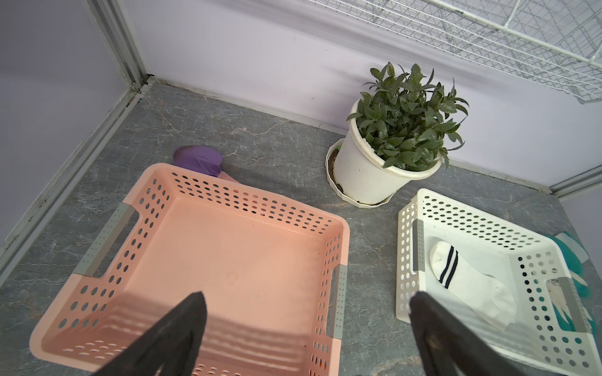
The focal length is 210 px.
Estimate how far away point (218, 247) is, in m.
0.34
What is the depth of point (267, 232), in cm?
36.7
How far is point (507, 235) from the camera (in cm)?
43.1
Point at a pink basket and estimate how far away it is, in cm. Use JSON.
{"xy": [227, 253], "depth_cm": 33.7}
